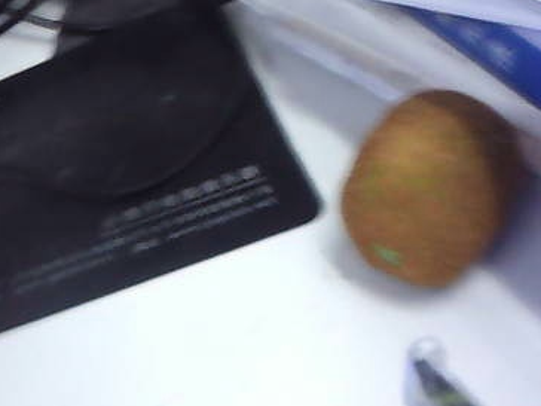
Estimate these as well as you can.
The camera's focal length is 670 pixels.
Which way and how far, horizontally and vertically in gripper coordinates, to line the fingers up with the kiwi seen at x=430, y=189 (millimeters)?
right 86 mm, down 61 mm
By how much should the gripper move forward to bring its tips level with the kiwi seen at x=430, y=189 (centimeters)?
11.8 cm
